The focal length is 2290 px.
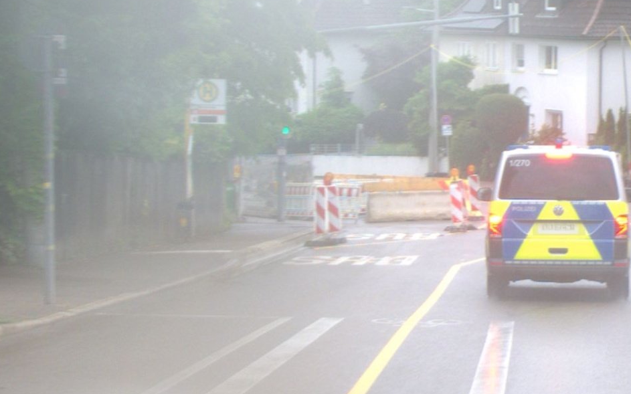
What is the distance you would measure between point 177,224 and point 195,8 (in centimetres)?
1225

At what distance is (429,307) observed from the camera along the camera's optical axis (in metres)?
28.0

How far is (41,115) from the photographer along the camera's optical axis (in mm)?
30315

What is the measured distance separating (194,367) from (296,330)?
15.7 ft

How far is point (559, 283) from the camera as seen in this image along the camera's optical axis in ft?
92.6

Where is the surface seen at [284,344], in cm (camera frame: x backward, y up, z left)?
(-2106, -134, 29)

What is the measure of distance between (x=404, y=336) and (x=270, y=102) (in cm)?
3072

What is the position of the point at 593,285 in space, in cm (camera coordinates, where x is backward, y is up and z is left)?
(-2824, -109, -343)

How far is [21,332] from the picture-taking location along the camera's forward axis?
21.3m

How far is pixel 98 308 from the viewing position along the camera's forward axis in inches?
992

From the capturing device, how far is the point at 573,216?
92.6 ft

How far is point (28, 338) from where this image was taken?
21.5 metres

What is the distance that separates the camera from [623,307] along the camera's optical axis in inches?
1090

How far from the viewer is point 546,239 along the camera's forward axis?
92.9ft

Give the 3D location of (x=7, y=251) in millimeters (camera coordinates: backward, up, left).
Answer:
(-31158, -724, 4149)
